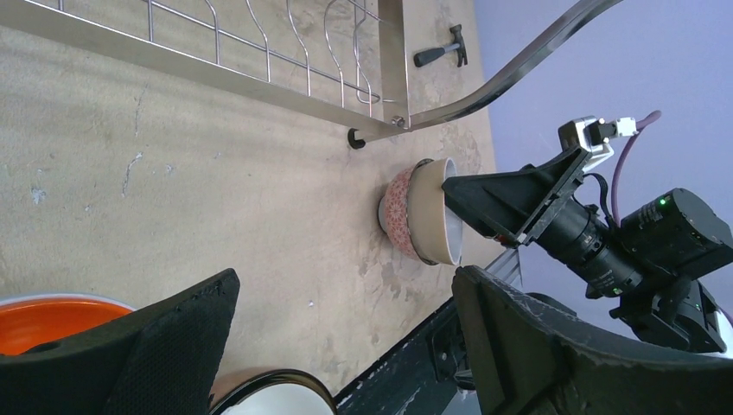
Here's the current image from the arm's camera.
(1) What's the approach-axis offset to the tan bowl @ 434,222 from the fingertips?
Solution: 14.7 cm forward.
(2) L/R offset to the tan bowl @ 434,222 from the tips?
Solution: 6.6 cm to the right.
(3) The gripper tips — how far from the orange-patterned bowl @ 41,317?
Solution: 12.3 cm.
